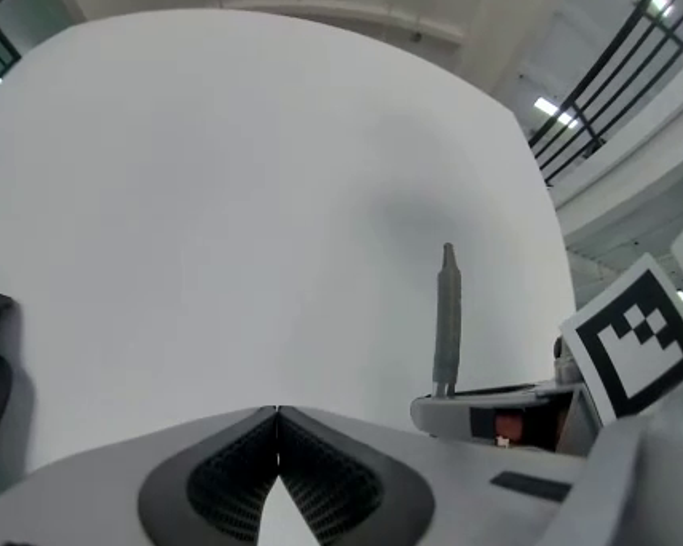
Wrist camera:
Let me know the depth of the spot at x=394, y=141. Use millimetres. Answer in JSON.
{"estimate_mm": 562}
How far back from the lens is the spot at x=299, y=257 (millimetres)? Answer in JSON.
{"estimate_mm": 431}
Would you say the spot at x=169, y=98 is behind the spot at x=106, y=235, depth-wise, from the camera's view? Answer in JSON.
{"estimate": true}
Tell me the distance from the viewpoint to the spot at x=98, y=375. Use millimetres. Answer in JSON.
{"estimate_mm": 277}
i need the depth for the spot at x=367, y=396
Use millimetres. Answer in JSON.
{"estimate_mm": 389}
